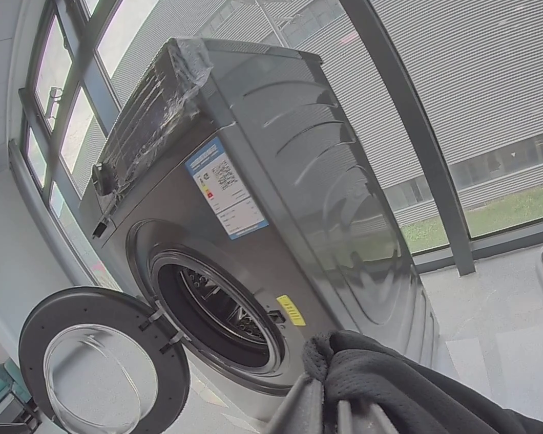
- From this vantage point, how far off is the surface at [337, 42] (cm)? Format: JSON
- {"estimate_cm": 81.9}
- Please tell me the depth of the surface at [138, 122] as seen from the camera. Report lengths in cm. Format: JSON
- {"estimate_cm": 32.7}
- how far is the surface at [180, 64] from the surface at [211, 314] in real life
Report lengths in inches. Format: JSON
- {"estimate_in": 22.8}
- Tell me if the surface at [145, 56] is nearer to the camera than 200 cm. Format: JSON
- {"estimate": true}
